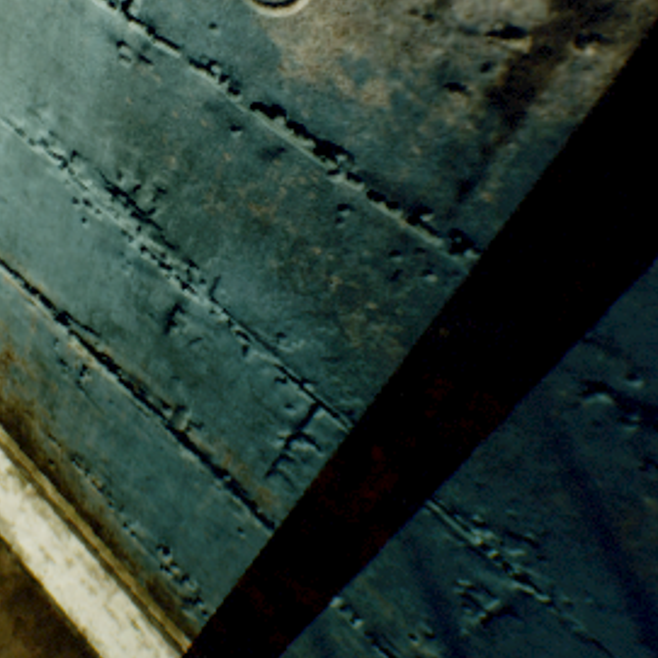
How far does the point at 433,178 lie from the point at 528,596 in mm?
540

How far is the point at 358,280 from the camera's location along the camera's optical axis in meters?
1.00

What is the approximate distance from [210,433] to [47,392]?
0.43 metres

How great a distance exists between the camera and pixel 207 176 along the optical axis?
1039mm

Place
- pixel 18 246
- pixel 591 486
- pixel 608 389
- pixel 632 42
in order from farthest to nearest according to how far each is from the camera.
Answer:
1. pixel 18 246
2. pixel 591 486
3. pixel 608 389
4. pixel 632 42

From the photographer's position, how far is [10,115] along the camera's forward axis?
3.92ft

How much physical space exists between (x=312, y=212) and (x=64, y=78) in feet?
1.48

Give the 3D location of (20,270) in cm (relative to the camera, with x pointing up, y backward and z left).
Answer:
(10, -139, 58)

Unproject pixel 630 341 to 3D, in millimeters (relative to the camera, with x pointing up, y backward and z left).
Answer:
(1, -869, -284)

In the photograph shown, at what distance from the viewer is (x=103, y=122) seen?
1.09 metres

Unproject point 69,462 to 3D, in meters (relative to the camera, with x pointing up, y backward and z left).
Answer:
(-0.27, -1.61, 0.53)

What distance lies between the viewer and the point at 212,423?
4.24 feet

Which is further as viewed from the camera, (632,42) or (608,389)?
(608,389)

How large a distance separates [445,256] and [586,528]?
338 millimetres

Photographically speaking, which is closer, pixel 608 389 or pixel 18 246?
pixel 608 389

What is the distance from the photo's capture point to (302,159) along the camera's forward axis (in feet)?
3.11

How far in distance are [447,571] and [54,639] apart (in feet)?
3.08

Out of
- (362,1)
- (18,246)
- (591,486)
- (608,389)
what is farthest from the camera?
(18,246)

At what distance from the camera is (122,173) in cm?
112

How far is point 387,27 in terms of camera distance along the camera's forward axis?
809 mm

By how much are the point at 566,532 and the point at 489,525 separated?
0.30 feet

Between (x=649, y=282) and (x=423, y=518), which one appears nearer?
(x=649, y=282)

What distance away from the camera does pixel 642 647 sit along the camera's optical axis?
1060 mm
